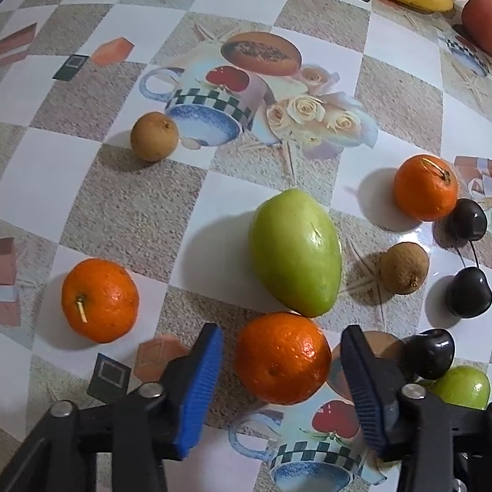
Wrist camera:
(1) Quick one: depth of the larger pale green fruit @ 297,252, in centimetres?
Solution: 11.6 cm from the camera.
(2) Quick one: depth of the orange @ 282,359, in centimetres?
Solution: 10.9 cm from the camera.
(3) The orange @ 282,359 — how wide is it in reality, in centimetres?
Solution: Somewhere near 3.7 cm.
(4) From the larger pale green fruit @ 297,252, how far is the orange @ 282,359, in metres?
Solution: Estimated: 0.040 m.
